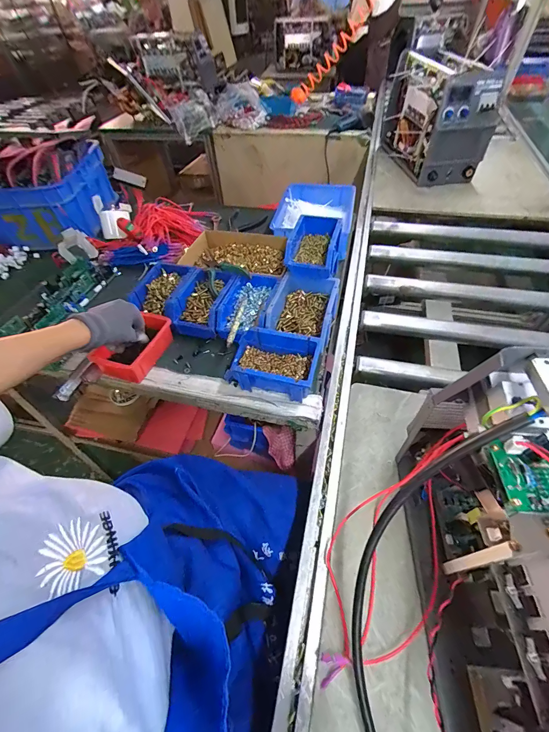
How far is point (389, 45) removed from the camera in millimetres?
1915

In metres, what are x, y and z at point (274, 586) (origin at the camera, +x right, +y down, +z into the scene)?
(0.000, 0.349, 0.495)

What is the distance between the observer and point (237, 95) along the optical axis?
157.3cm

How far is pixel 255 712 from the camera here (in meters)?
0.426

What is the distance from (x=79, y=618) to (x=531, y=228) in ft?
4.540

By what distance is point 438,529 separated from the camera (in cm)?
44.0

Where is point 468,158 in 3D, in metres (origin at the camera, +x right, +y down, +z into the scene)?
(0.667, -0.713, 1.074)

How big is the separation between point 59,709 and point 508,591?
1.169ft

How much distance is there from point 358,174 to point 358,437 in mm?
1436

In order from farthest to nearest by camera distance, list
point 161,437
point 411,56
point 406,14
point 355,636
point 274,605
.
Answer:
point 406,14
point 411,56
point 161,437
point 274,605
point 355,636

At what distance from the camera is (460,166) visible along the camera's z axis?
43.12 inches

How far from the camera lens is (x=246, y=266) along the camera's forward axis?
2.525 ft

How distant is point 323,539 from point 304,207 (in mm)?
880

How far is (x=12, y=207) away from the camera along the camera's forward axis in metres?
0.927

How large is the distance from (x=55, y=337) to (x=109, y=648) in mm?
396

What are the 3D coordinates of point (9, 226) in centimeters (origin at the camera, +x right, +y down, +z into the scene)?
(-81.8, -43.1, 96.8)

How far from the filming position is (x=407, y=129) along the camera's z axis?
1.243m

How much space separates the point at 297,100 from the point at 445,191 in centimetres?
100.7

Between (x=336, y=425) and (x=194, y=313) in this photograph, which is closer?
(x=336, y=425)

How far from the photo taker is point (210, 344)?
657mm

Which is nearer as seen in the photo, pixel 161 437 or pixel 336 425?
pixel 336 425

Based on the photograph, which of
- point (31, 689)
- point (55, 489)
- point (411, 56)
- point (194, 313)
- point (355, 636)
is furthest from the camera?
point (411, 56)

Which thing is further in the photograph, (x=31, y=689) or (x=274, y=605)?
(x=274, y=605)
